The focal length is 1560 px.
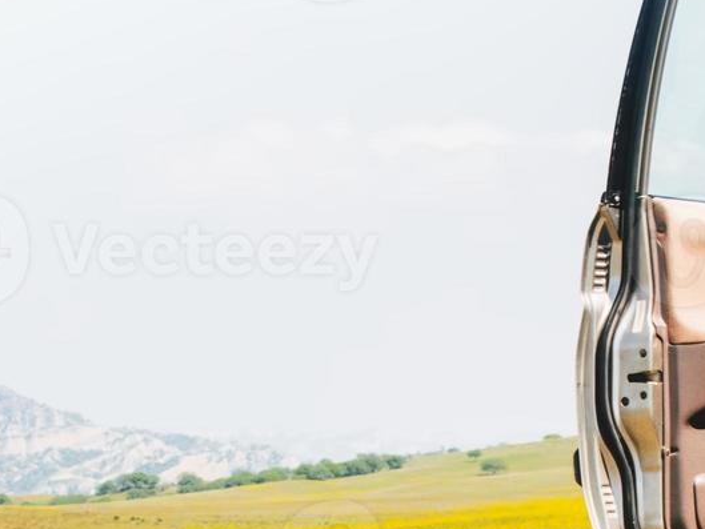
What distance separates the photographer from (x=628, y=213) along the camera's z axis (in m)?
5.04

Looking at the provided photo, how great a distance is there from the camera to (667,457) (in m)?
4.68

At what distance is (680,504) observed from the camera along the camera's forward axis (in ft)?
15.2

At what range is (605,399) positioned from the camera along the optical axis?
492 centimetres

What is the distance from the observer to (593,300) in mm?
5063

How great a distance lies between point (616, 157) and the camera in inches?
199

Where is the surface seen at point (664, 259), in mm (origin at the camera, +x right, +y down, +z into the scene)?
(1011, -17, 5017)

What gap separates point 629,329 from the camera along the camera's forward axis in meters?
4.90

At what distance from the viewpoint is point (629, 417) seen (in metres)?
4.81

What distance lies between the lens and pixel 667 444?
15.4ft

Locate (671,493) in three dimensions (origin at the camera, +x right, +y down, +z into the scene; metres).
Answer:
(0.96, 0.69, 4.65)
